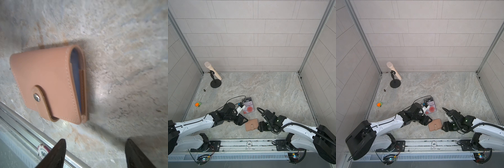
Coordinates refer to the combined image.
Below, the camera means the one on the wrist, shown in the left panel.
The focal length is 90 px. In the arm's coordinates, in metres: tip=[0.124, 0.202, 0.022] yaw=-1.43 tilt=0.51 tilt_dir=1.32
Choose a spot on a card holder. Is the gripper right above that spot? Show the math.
Card holder: pixel (48, 86)
Going straight down, the gripper lands at: (101, 132)
Error right in the image ≈ -0.050 m
Error up in the image ≈ 0.052 m
Image right, in the arm's axes = (cos(yaw), sin(yaw)) = (cos(-1.43), sin(-1.43)) = (0.140, -0.990)
Image up, in the arm's axes = (-sin(yaw), cos(yaw)) = (0.990, 0.140)
Move = error right × image right + error up × image up = -0.050 × (0.140, -0.990) + 0.052 × (0.990, 0.140) = (0.044, 0.057) m
New position = tip + move = (0.124, 0.202) + (0.044, 0.057) = (0.168, 0.259) m
Distance to move = √(0.044² + 0.057²) = 0.072 m
Lined up (within 0.02 m)? 0.072 ≥ 0.02, so no
